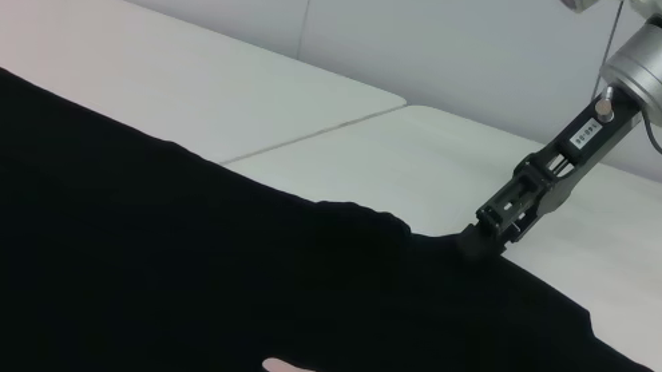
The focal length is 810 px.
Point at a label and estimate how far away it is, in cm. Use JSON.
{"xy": [591, 127], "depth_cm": 51.5}
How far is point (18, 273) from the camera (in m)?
0.422
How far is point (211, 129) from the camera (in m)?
0.695
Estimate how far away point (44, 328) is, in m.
0.383
